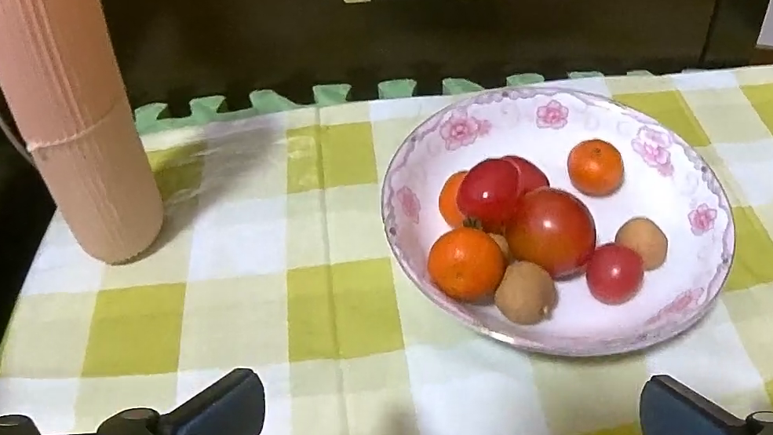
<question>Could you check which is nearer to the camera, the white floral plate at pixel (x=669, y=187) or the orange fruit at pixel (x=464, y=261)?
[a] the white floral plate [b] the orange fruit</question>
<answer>b</answer>
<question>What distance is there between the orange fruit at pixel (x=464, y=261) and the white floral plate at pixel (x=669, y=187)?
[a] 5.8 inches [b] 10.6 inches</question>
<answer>a</answer>
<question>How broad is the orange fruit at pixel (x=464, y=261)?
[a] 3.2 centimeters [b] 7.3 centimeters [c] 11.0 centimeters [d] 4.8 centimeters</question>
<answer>a</answer>
